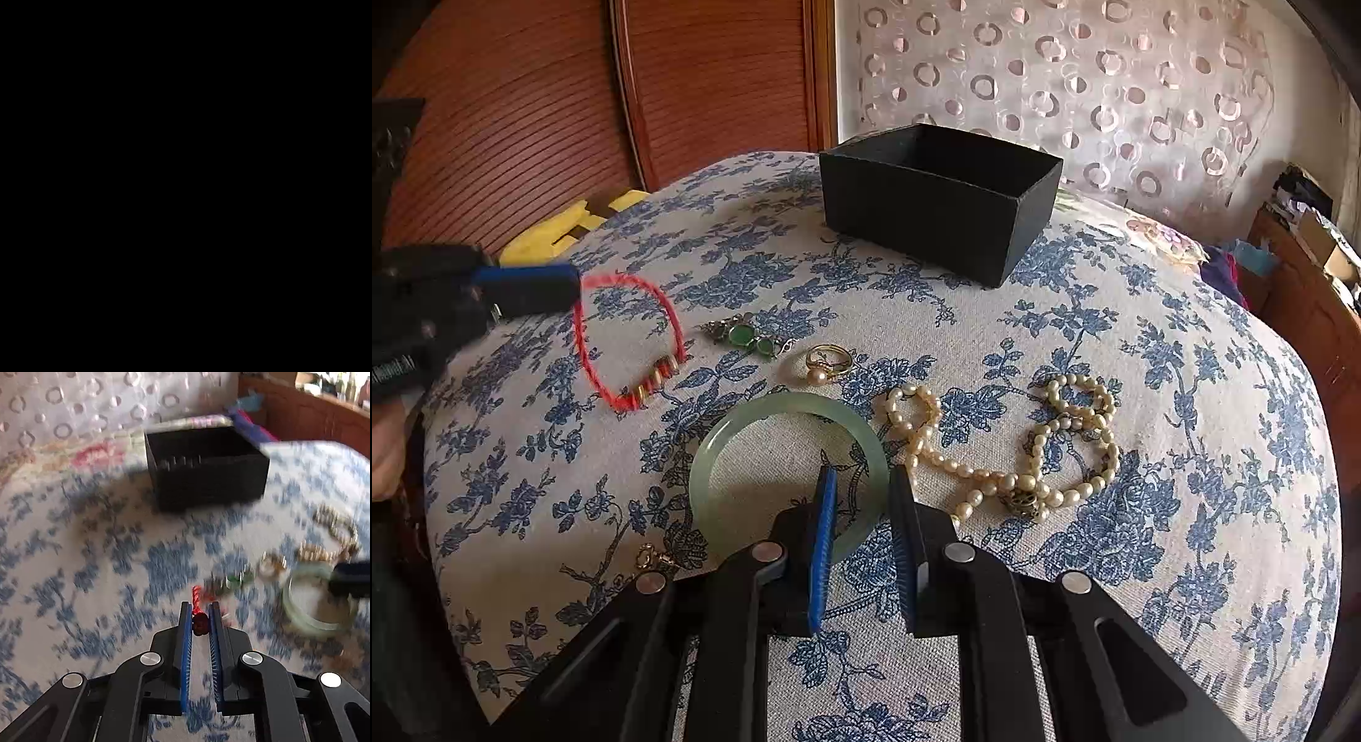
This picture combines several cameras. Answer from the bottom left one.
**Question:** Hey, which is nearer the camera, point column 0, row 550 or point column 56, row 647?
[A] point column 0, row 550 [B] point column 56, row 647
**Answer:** B

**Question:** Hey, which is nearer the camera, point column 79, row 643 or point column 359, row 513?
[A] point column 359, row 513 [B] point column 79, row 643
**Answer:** B

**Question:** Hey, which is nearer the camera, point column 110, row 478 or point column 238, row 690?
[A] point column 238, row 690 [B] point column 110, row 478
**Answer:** A

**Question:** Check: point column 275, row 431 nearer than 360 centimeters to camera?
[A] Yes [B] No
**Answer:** A

